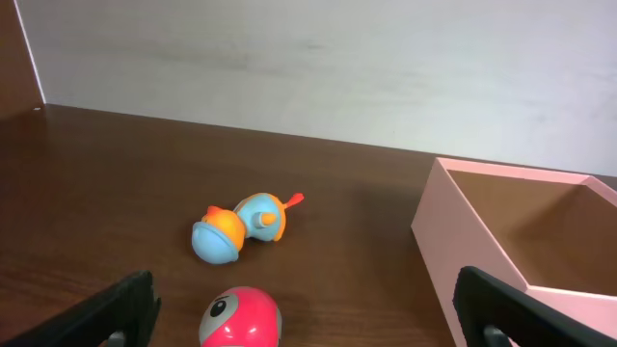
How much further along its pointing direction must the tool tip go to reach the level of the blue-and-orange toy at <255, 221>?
8.0 in
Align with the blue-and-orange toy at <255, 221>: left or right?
left
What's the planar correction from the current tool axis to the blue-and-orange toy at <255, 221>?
2.2 in left and 4.6 in down
